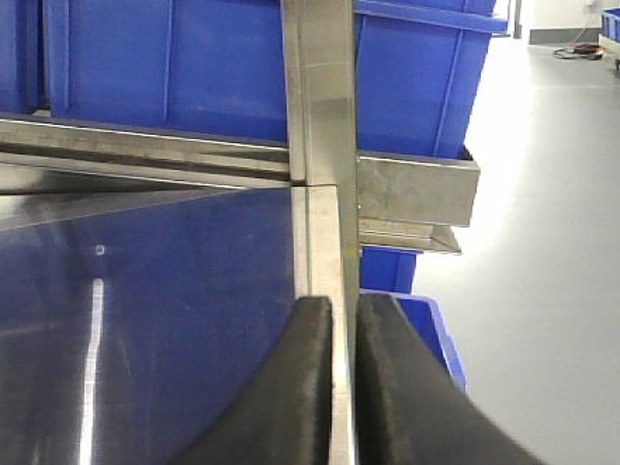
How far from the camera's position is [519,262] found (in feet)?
7.23

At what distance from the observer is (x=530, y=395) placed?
1633 mm

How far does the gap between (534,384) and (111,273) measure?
137.4 cm

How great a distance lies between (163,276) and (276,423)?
1.458 feet

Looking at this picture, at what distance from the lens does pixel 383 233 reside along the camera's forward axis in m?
0.76

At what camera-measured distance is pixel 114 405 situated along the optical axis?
0.38m

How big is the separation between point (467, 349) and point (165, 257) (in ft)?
4.59

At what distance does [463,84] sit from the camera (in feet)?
2.36

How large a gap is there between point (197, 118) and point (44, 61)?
178mm

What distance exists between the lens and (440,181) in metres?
0.72

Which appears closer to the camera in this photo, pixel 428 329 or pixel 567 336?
pixel 428 329

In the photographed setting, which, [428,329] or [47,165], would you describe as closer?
[47,165]

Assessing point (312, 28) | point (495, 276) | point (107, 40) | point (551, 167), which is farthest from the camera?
point (551, 167)

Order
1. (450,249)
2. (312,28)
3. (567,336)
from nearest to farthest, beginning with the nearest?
1. (312,28)
2. (450,249)
3. (567,336)

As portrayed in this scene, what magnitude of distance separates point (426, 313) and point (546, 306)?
85.5 cm

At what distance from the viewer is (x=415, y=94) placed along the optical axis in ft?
2.38

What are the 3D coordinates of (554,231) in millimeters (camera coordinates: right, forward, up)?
(847, 2397, 5)

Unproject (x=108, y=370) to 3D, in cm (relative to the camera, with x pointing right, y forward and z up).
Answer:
(-11.4, 41.2, -7.8)

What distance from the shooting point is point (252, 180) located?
689 millimetres

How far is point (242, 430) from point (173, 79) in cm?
68.0

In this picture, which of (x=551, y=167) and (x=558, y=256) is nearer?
(x=558, y=256)

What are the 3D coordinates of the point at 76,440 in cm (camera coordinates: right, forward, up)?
(-11.4, 36.2, -10.2)

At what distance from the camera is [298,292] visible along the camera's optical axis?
1.577 ft
